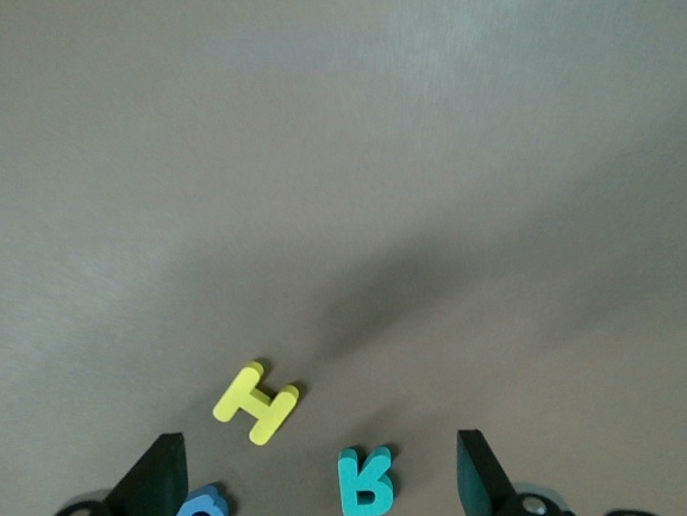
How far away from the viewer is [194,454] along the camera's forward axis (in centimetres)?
23.0

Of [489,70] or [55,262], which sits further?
[55,262]

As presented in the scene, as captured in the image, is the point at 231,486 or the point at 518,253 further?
the point at 231,486

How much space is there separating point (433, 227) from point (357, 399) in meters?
0.090

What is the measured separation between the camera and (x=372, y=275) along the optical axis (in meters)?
0.208

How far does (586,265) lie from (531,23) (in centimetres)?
10.4

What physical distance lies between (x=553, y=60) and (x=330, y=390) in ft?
0.571

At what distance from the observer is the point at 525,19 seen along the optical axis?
0.608 ft

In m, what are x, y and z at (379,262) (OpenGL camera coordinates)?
(0.016, -0.002, -0.207)

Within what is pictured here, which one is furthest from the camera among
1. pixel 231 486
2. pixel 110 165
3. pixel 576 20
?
pixel 231 486

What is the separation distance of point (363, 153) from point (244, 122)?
5.2 centimetres

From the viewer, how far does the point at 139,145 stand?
0.202m

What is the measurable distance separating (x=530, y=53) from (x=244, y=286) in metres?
0.157

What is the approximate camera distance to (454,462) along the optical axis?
0.733ft

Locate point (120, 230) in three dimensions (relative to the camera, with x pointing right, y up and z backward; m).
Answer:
(-0.101, 0.012, -0.210)

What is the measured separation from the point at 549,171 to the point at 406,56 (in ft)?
0.253

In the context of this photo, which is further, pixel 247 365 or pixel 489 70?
pixel 247 365

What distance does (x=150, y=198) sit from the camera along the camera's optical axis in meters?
0.206

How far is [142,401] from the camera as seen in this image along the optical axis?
0.739 feet

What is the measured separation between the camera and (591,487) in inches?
8.75

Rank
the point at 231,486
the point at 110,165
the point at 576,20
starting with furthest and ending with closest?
the point at 231,486 > the point at 110,165 > the point at 576,20

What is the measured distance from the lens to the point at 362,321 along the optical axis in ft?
0.696

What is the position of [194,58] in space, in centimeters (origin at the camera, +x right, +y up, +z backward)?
(-6.2, 8.3, -19.4)
